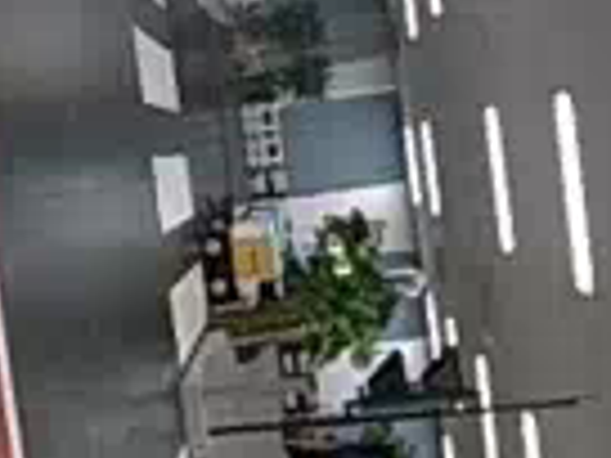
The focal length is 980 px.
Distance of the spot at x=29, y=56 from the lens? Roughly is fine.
Relative to the camera, the spot at x=29, y=56 sits at a depth of 3.9 m.

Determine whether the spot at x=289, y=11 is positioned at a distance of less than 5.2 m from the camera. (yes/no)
No

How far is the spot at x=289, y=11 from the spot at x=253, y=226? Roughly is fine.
The real-world distance between the spot at x=289, y=11 and the spot at x=253, y=226 is approximately 3.9 m.

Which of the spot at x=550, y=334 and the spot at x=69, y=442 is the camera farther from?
Seen from the camera, of the spot at x=550, y=334 and the spot at x=69, y=442 the further one is the spot at x=550, y=334.

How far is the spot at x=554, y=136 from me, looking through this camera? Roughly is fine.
From where the picture was taken, the spot at x=554, y=136 is about 6.9 m away.

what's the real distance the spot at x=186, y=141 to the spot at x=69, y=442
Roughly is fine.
A straight line from the spot at x=186, y=141 to the spot at x=69, y=442 would be 5.1 m long.

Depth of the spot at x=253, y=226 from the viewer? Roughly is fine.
The distance between the lens and the spot at x=253, y=226 is 9.0 m.

